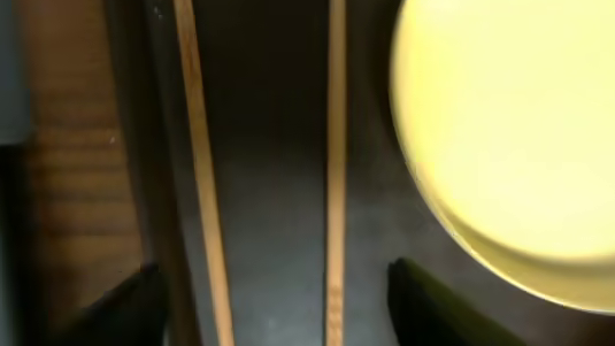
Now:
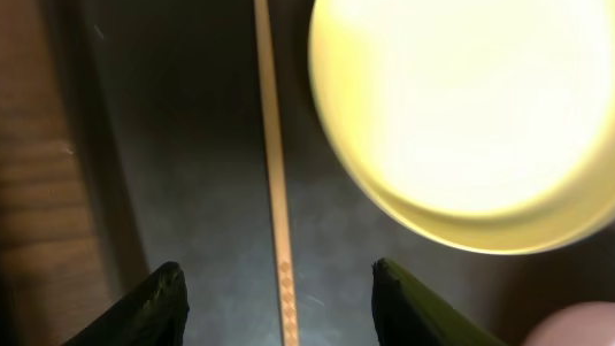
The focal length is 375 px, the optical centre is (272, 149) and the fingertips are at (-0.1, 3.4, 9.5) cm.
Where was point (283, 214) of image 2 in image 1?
[339, 232]
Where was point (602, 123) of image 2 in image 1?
out of view
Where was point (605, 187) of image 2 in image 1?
out of view
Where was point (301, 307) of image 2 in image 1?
[348, 336]
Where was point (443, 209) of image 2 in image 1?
[515, 244]
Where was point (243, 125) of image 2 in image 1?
[303, 134]
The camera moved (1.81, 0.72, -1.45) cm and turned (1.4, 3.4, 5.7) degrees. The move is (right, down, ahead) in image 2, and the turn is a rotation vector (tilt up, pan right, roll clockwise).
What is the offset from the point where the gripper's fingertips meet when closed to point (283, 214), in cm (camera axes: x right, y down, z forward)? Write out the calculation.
Match in image 1: (339, 232)
Lens distortion: small
Without the rotation = (339, 232) rotated by (-1.4, -3.4, -5.7) degrees = (325, 235)
Parallax in x = 325 - 283 = 42 px
Pixels from centre = 325 - 272 = 53 px
Depth = (focal length * move right - pixels from centre * move ahead) / parallax = (375 * 1.81 - 53 * (-1.45)) / 42 = (678.75 - (-76.85)) / 42 = 755.6 / 42 = 18.0 cm
Right of the camera = (x - centre x) * depth / focal length = (283 - 272) * 18.0 / 375 = 0.5 cm
Down from the camera = (y - centre y) * depth / focal length = (214 - 149) * 18.0 / 375 = 3.1 cm
Offset = (right, down, depth) - fingertips = (0.5, 3.1, 18.0) - (-0.1, 3.4, 9.5) = (0.6, -0.3, 8.5) cm
Between the fingers? no
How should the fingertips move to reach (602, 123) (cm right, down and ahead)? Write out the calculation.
Match in image 1: out of view, so can't triangulate
Depth by eye: about 19.5 cm
Right of the camera: about 17.5 cm
Down from the camera: about -1.4 cm
Offset = (right, down, depth) - fingertips = (17.5, -1.4, 19.5) - (-0.1, 3.4, 9.5) = (17.6, -4.8, 10.0) cm
Between the fingers? no
